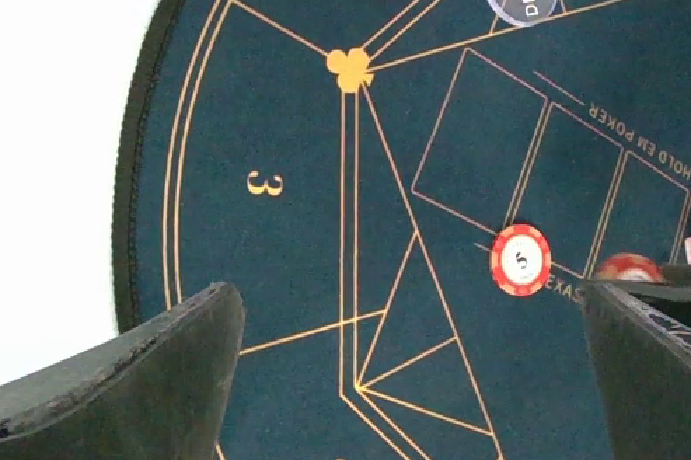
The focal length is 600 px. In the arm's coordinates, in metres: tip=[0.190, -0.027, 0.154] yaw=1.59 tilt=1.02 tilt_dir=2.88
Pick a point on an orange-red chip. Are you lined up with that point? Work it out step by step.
Orange-red chip: at (522, 254)
Where the gripper would land if it went straight down: (278, 286)
Gap right in the picture ≈ 0.135 m
Gap up in the picture ≈ 0.016 m
Picture right, in the arm's axes = (cos(yaw), sin(yaw)) = (cos(1.59), sin(1.59)) = (-0.019, 1.000)
Picture up, in the arm's axes = (-sin(yaw), cos(yaw)) = (-1.000, -0.019)
Move = gap right × picture right + gap up × picture up = 0.135 × (-0.019, 1.000) + 0.016 × (-1.000, -0.019) = (-0.019, 0.135) m
New position = tip + move = (0.190, -0.027) + (-0.019, 0.135) = (0.171, 0.108) m
Length of the move = √((-0.019)² + 0.135²) = 0.136 m
Lined up (within 0.02 m)? 0.136 ≥ 0.02, so no
